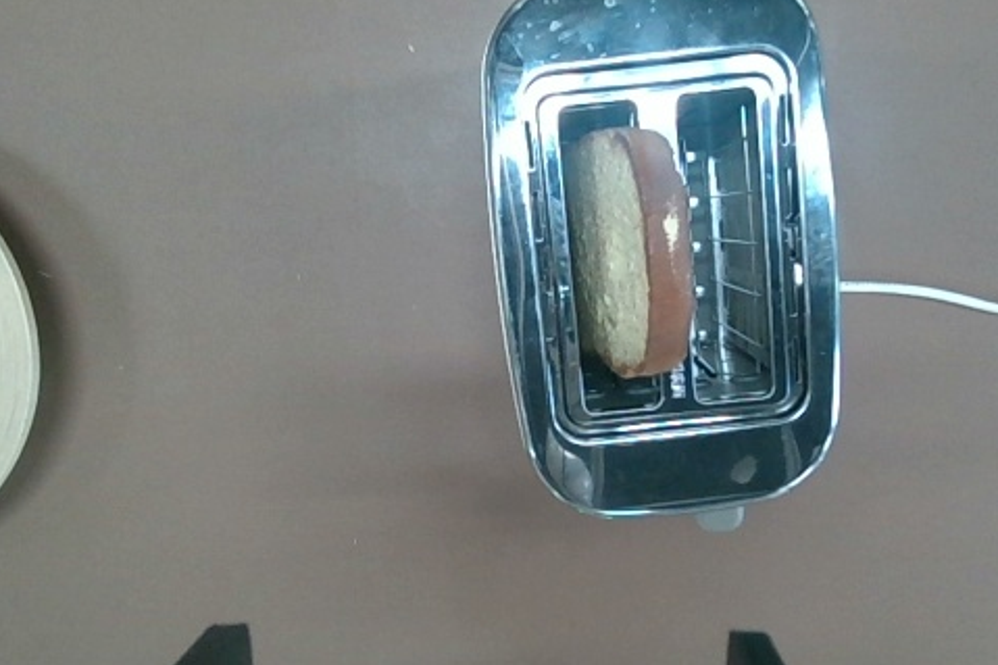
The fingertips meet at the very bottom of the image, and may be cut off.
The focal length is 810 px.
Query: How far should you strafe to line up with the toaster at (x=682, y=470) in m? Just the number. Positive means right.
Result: +0.075
